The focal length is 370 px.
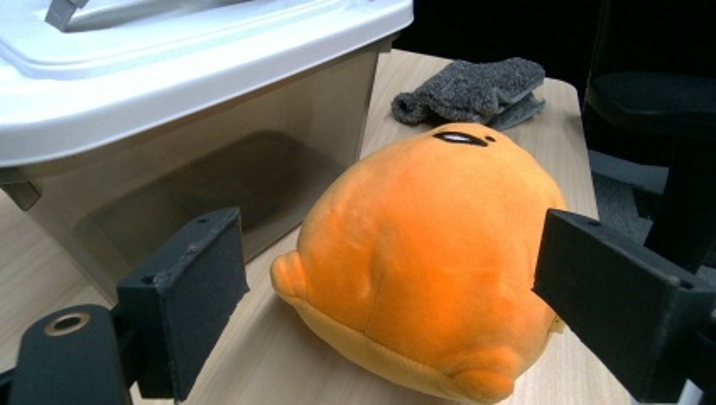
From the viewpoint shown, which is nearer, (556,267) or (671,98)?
(556,267)

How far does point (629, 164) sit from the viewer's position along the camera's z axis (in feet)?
4.40

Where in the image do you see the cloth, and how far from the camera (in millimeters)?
(473,88), 368 millimeters

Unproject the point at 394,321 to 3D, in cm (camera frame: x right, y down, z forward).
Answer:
(1.4, 4.4, 13.6)

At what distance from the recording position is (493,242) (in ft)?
0.46

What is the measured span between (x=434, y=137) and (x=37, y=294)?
0.25 m

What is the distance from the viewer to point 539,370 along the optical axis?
20.0 centimetres

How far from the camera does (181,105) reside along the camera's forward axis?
0.14 meters

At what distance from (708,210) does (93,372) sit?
1.785 feet

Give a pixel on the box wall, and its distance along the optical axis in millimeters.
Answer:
[210, 161], 172 millimeters

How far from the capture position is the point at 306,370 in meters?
0.19

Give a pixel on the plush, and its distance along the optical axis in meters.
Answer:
(423, 253), 0.136 meters

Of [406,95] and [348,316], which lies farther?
[406,95]

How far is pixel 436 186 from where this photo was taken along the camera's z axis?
14.8 centimetres

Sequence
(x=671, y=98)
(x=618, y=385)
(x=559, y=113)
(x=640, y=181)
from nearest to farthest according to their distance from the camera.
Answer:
(x=618, y=385) < (x=671, y=98) < (x=559, y=113) < (x=640, y=181)

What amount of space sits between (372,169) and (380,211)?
2.9 centimetres

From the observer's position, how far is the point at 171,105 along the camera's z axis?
0.431ft

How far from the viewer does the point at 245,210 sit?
8.37 inches

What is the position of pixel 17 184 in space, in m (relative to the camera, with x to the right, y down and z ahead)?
(-0.110, -0.006, 0.118)

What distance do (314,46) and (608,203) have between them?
1.50m
